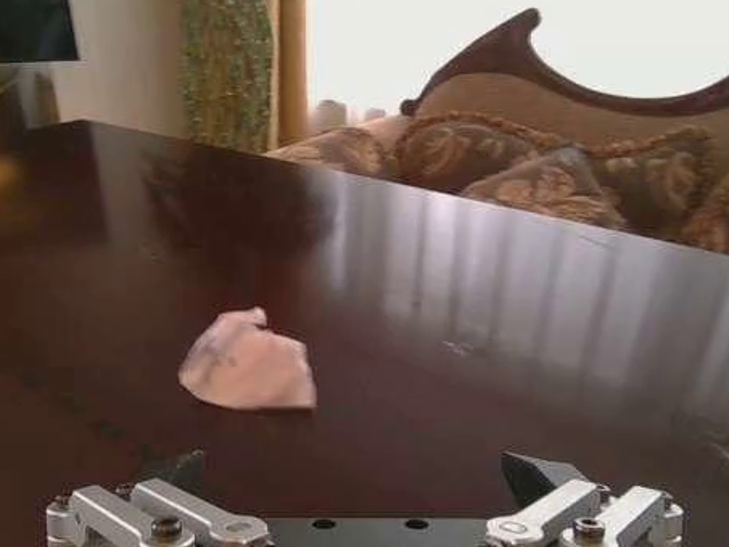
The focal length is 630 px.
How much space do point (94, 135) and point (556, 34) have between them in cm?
136.4

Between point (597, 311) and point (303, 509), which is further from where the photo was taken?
point (597, 311)

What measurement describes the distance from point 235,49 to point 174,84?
0.94 m

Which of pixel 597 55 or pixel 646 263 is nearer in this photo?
pixel 646 263

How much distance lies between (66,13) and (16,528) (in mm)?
2319

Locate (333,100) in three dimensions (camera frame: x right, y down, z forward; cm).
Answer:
(-13.6, -74.5, 277.9)

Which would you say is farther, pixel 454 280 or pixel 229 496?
pixel 454 280

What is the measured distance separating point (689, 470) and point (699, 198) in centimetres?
127.0

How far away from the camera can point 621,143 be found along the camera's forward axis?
4.779 ft

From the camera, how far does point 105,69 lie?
100.54 inches

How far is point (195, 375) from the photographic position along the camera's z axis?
0.27 metres

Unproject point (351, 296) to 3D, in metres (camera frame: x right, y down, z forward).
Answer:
(-0.008, 0.014, 0.367)

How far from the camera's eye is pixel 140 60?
2685 mm

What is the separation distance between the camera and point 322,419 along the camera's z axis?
26.5 centimetres

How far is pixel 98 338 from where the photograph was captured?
31.4cm

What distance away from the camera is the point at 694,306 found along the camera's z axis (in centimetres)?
37.2

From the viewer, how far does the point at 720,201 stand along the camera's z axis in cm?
129.5

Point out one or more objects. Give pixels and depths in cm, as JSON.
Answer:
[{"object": "wad", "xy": [247, 369], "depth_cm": 27.0}, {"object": "table", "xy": [575, 332], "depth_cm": 33.9}]
